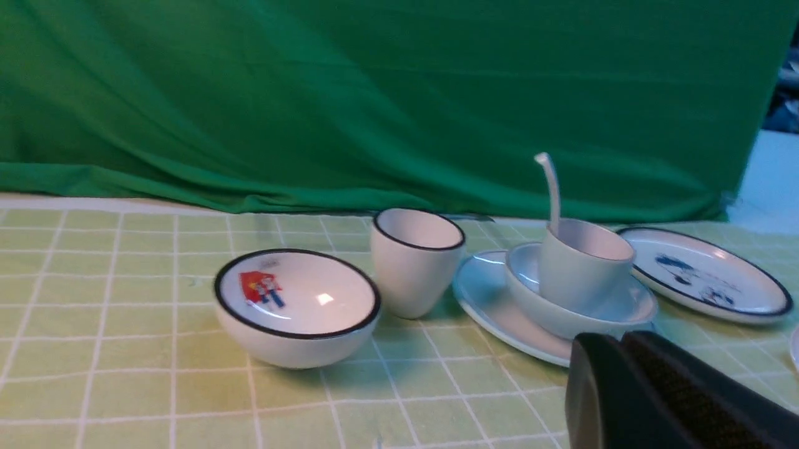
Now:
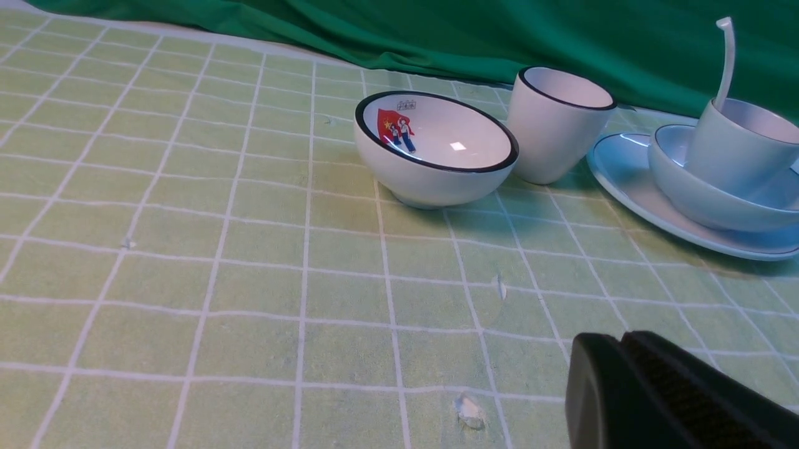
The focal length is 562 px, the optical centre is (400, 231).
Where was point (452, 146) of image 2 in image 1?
[319, 299]
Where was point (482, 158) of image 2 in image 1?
[350, 308]
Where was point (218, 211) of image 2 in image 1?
[71, 416]
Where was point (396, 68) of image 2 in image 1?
[263, 210]
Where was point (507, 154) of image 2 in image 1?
[371, 308]
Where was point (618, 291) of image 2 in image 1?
[493, 427]
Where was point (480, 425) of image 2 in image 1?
out of view
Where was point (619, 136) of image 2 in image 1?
[478, 258]
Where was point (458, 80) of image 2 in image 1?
[327, 214]
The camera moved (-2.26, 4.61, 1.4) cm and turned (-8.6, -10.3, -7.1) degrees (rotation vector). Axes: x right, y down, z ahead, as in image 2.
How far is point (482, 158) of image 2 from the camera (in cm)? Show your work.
Match in image 1: (350, 308)
Lens distortion: small
Without the rotation = (350, 308) rotated by (8.6, 10.3, 7.1) degrees = (447, 223)
Parallax in y = 223 − 158 = 65 px
Pixels from centre = 223 − 231 = -8 px
Depth = (focal length × move down − pixels from centre × move ahead) / parallax = (562 × 4.61 − (-8) × 1.4) / 65 = (2590.82 − (-11.2)) / 65 = 2602.02 / 65 = 40.0 cm
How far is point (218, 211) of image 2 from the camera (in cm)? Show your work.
Match in image 1: (71, 416)
Lens distortion: small
Without the rotation = (71, 416) rotated by (8.6, 10.3, 7.1) degrees = (190, 284)
Parallax in y = 284 − 211 = 73 px
Pixels from centre = 284 − 231 = 53 px
Depth = (focal length × move down − pixels from centre × move ahead) / parallax = (562 × 4.61 − 53 × 1.4) / 73 = (2590.82 − 74.2) / 73 = 2516.62 / 73 = 34.5 cm
